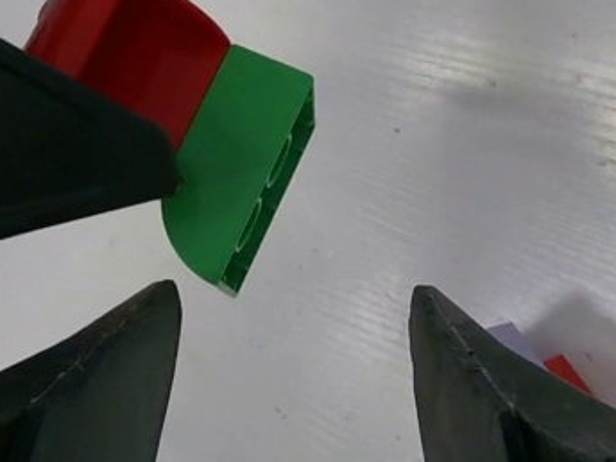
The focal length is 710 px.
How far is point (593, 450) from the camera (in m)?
0.06
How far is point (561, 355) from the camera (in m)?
0.23
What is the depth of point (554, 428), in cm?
7.4
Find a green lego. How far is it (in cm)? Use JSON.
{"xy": [253, 128], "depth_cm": 14.1}
